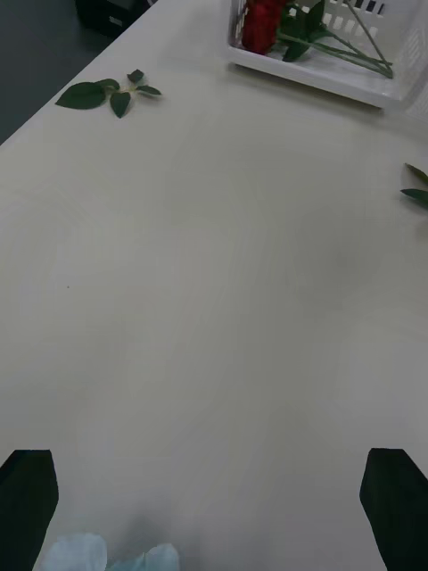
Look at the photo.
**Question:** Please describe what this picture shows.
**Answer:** The picture shows a pale, mostly empty surface with loose green leaves on it, a white basket holding a red flower with green stems at the top, and dark gripper fingers at the lower edges.

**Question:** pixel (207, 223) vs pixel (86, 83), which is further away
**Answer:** pixel (86, 83)

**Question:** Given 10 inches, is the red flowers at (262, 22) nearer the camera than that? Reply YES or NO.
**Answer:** NO

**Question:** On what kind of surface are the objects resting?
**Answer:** A plain white tabletop.

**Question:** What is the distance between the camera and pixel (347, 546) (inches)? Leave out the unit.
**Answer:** 11.6

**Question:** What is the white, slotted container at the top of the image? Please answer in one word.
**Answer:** Basket

